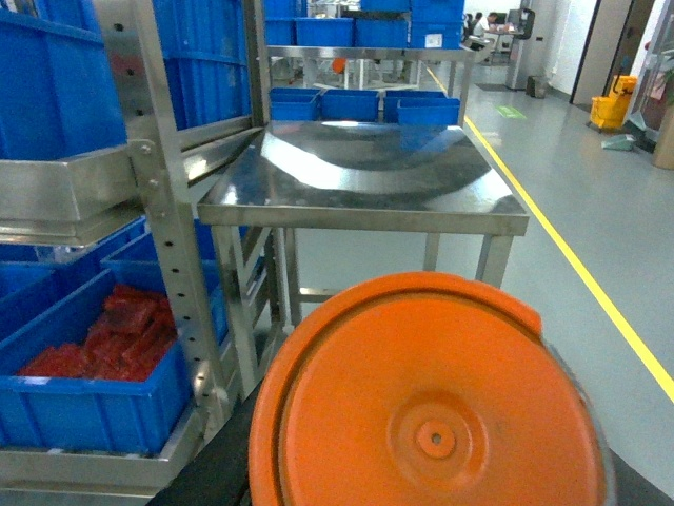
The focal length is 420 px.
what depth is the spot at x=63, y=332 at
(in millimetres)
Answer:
971 mm.
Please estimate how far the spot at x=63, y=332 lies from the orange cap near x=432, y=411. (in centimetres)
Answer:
112 cm.
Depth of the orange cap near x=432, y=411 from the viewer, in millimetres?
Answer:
77 mm.
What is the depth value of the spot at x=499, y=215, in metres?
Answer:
0.69 m.
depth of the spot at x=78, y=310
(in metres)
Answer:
1.02 m.
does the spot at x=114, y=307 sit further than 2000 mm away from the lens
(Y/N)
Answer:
N.
